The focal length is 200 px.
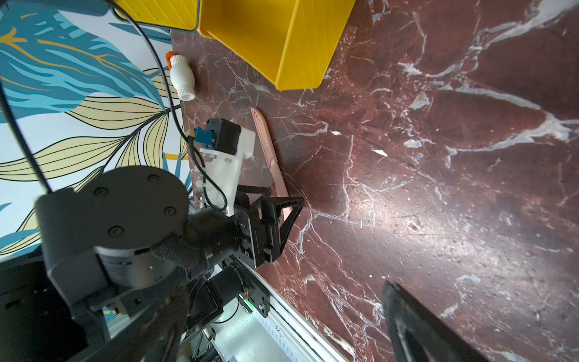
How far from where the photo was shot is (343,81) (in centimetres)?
20.2

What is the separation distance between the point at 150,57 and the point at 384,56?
53.9cm

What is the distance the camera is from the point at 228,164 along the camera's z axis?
21.1 cm

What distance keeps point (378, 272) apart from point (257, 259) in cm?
13.7

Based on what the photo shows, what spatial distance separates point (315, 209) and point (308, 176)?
42mm

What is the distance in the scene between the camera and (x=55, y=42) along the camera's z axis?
375 millimetres

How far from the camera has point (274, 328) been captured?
1.407 feet

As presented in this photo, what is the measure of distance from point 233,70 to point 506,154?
0.322 meters

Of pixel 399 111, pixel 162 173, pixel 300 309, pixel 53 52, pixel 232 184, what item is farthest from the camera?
pixel 53 52

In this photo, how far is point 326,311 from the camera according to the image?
0.308 meters

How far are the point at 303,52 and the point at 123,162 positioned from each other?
1.766 ft

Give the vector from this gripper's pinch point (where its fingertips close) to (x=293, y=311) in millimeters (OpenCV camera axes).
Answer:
(16, 176, 275)

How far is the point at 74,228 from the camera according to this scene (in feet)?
0.343

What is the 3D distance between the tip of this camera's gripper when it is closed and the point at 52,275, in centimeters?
11.1

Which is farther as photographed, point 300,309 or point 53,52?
point 53,52

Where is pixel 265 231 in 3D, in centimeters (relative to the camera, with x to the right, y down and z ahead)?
(-2.1, 5.4, 21.8)

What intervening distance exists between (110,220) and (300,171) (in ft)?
0.658

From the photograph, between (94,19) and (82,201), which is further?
(94,19)

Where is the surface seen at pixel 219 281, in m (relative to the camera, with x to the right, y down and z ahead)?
(-0.137, 0.206, 0.430)

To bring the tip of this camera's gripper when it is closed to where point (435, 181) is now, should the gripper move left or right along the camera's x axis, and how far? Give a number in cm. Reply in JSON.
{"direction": "right", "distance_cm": 12.6}

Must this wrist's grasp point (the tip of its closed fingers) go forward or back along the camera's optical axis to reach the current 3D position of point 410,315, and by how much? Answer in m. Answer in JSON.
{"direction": "back", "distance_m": 0.019}

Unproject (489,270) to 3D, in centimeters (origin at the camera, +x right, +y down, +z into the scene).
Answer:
(16.2, 6.8, 16.0)

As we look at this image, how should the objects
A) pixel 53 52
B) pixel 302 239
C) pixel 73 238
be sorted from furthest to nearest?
1. pixel 53 52
2. pixel 302 239
3. pixel 73 238

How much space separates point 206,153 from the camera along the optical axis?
20.8 centimetres

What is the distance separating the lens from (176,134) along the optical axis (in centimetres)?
57.7

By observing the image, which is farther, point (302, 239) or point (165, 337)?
point (302, 239)

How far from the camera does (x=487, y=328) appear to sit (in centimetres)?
17.1
